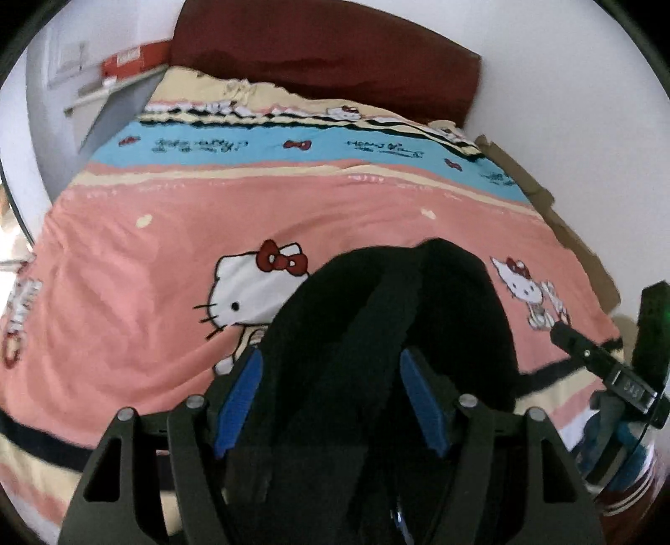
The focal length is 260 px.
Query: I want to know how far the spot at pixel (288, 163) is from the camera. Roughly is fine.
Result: Approximately 0.52 m.
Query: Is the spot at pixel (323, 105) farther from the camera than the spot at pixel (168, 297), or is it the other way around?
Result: The spot at pixel (323, 105) is further away.
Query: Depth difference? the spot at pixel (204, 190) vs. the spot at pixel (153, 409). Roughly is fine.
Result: I'd say 0.22 m.
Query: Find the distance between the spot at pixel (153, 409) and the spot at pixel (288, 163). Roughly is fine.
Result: 0.52 m
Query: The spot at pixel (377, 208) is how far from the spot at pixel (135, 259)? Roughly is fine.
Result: Best guess: 0.43 m.
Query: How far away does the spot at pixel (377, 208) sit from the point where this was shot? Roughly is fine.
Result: Somewhere near 0.48 m.
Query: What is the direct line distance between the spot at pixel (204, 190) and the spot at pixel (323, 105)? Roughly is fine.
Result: Roughly 0.72 m.
